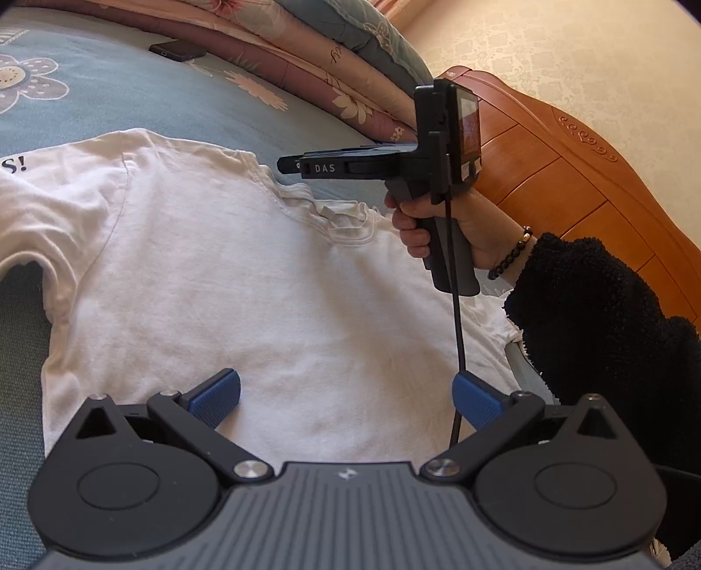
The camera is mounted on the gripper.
Is the spot at (501, 188) more distant from the camera than 3000 millimetres? no
Of the two, the spot at (558, 306) and the spot at (598, 431), which one is farther back? Looks like the spot at (558, 306).
I need the actual distance from the spot at (598, 431) to the spot at (558, 306), not the on-screen one. I need it in millimeters. Roughly 186 millimetres.
Tell me the distance between the camera and the spot at (222, 65). I need it in millimeters. The depth is 524 millimetres.
how far between the spot at (501, 188) and the spot at (290, 505)
I need it in millimeters. 1270 millimetres
Q: distance between the spot at (126, 214) and the spot at (364, 446) (millimeters)? Roughly 184 millimetres.
Distance of the spot at (364, 446) from the lens (millimeters)? 167 millimetres.
